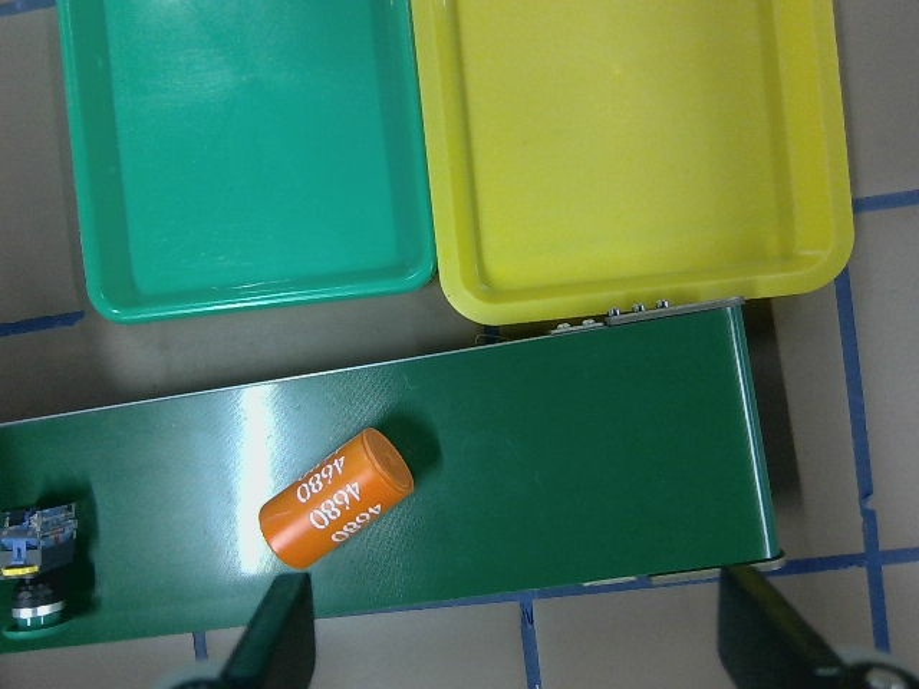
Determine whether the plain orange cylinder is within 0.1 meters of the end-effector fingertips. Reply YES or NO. NO
